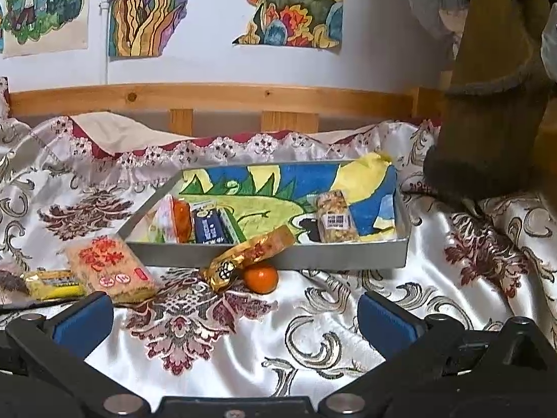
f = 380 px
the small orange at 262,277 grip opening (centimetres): 3
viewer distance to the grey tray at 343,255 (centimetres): 37
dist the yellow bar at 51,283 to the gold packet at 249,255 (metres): 0.21
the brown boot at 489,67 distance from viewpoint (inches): 13
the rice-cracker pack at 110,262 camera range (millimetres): 388
